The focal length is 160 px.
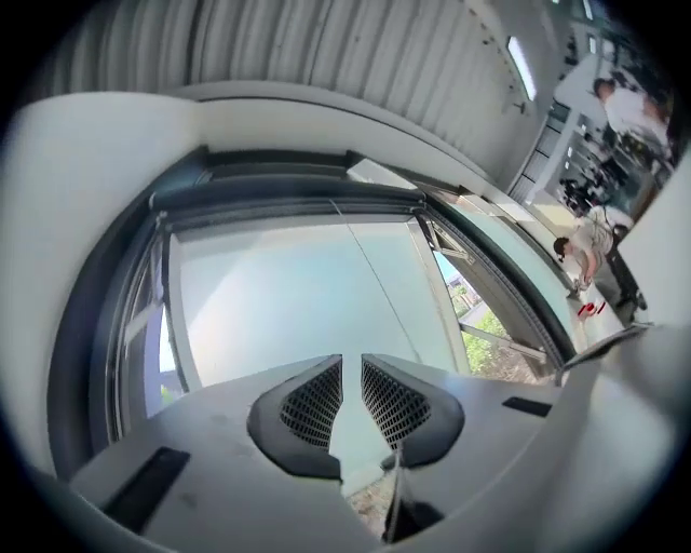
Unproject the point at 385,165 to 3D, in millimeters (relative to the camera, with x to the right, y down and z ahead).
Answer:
(314, -914, 1205)

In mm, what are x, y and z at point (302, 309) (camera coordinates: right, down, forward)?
(-108, 83, 374)

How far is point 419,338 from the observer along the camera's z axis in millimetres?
492

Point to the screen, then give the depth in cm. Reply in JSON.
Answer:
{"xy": [313, 292], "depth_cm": 39.9}

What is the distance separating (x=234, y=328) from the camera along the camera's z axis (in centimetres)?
29.9

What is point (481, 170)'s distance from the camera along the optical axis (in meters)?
1.814

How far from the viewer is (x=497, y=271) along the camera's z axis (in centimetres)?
38.9

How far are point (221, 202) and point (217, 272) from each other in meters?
0.156

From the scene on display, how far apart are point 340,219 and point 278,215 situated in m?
0.187

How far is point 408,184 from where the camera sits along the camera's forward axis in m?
0.629

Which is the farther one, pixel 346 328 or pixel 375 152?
pixel 375 152

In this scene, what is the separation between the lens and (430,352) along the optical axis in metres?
0.494

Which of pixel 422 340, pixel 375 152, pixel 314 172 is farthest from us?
pixel 375 152

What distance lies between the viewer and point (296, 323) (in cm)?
35.8

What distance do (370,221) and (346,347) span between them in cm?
40.7

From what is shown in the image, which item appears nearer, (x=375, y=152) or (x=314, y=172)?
(x=314, y=172)

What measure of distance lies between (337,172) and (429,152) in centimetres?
98.3

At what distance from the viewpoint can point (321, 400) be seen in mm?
81
